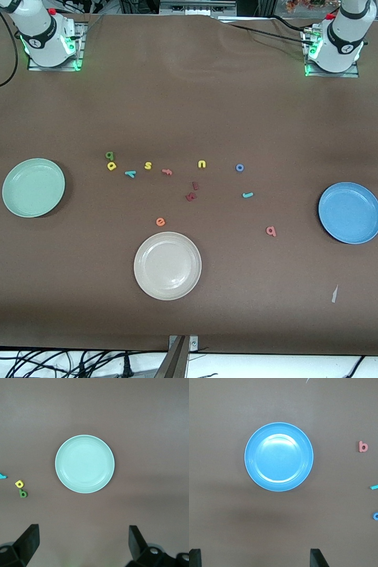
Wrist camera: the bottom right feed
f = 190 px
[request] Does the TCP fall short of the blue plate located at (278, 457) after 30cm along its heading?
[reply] yep
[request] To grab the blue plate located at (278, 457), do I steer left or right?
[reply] Right, no doubt.
